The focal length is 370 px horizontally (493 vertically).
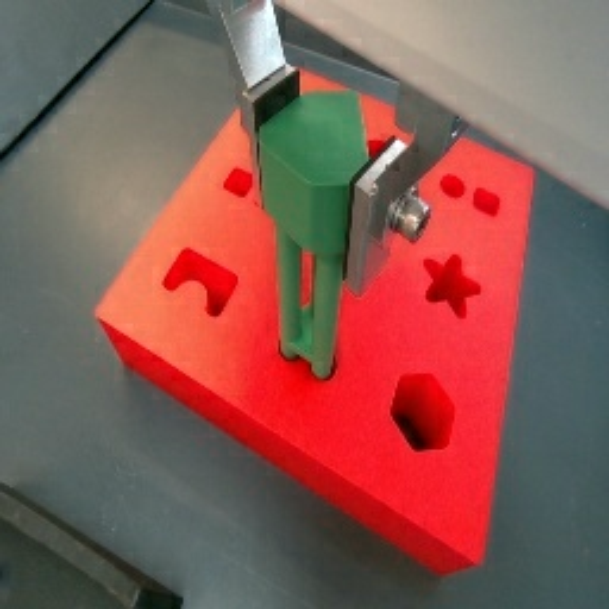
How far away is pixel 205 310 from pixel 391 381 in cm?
11.0

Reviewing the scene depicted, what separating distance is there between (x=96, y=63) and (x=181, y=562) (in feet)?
1.25

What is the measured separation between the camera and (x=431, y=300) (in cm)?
26.3

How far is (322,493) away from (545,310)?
0.692ft

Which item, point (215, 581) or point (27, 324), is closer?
point (215, 581)

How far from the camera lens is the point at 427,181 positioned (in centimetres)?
27.1

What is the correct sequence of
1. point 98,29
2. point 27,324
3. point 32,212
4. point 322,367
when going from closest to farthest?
1. point 322,367
2. point 27,324
3. point 32,212
4. point 98,29

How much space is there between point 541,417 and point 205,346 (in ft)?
0.75

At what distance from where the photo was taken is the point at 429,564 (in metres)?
0.20

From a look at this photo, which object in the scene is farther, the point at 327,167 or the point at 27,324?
the point at 27,324

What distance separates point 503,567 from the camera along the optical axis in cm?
21.5

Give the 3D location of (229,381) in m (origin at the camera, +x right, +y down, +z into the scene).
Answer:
(-0.037, 0.031, 0.200)

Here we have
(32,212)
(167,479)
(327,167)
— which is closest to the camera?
(327,167)

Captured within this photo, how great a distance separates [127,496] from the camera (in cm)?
22.0

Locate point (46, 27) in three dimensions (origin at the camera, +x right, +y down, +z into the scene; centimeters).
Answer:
(-24.3, -20.1, 35.6)

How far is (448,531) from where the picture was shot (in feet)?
0.57

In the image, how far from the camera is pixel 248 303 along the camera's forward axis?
0.22m

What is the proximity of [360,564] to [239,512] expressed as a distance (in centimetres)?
7.4

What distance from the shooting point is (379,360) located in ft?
0.69

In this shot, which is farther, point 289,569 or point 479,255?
point 479,255

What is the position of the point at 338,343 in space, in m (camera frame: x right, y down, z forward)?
(0.024, 0.017, 0.212)

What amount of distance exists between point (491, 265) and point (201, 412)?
202 mm

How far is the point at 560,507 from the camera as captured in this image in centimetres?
23.0
